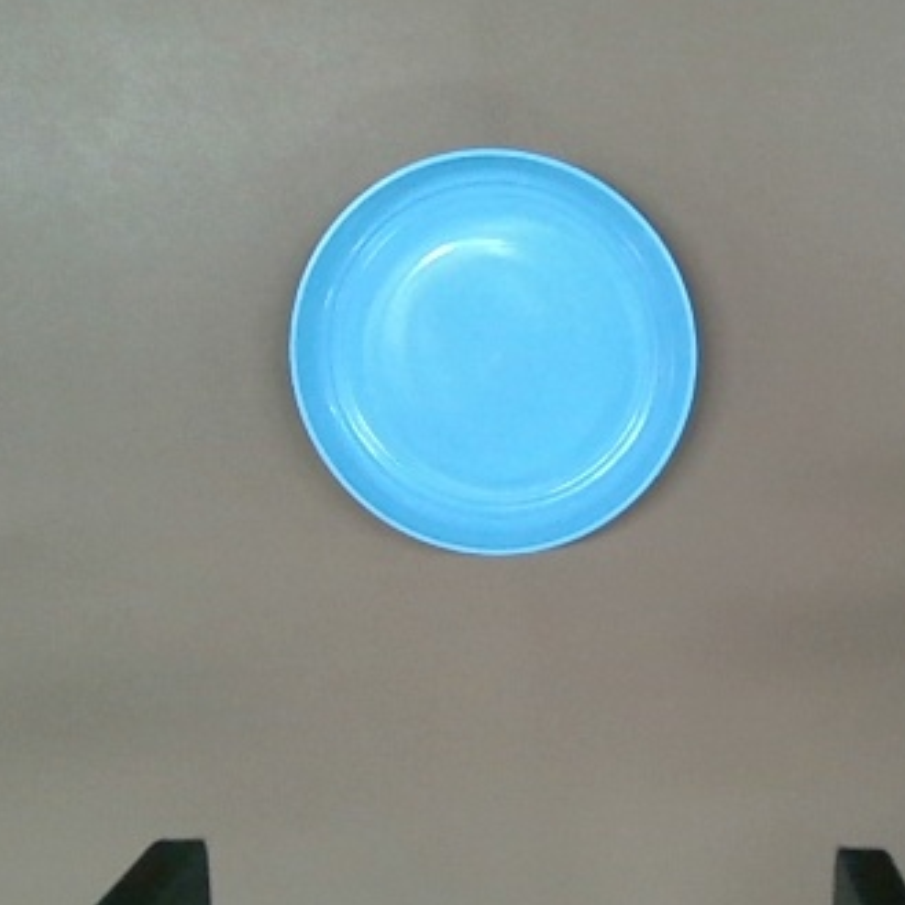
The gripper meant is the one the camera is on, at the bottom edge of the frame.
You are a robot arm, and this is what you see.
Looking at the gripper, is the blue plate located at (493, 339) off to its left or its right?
left

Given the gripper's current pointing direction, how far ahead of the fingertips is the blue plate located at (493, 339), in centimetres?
38.7

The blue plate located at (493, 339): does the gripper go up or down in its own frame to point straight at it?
up

